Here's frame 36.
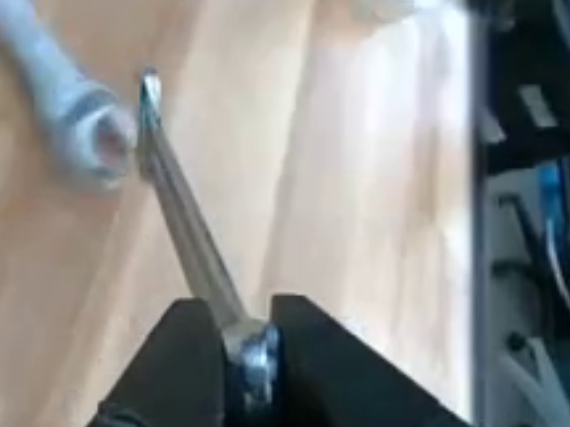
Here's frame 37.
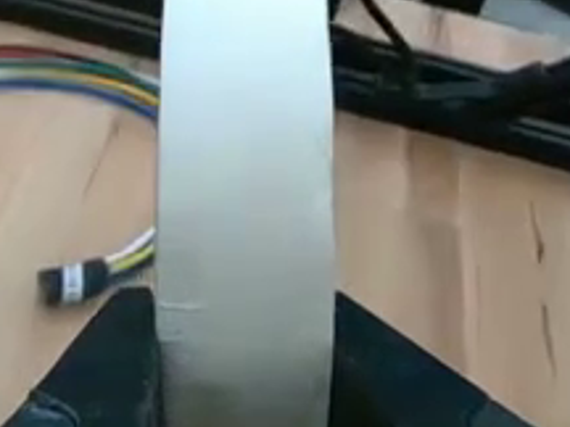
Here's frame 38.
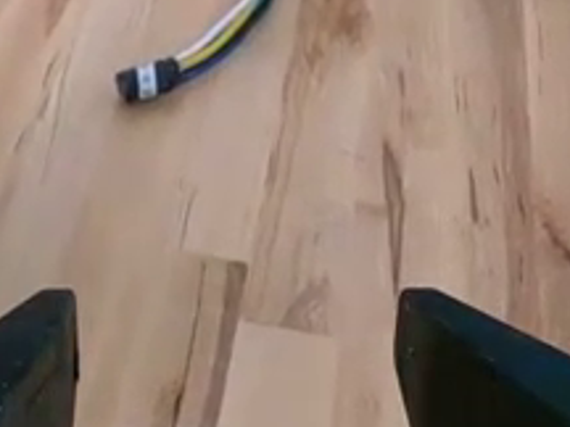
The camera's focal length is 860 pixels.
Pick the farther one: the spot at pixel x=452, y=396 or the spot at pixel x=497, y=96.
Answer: the spot at pixel x=497, y=96
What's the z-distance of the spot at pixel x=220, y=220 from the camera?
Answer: 16.8 inches
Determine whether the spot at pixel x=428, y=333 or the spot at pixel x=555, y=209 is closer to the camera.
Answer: the spot at pixel x=428, y=333
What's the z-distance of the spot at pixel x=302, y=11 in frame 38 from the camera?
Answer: 20.8 inches
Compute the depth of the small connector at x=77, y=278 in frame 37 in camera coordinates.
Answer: 16.6 inches
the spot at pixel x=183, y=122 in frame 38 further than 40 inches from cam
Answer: no
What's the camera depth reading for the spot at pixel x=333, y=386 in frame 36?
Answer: 3.1 inches
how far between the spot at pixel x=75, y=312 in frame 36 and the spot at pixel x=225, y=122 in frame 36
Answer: 3.5 inches
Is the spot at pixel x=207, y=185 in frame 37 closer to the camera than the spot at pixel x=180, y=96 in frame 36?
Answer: yes
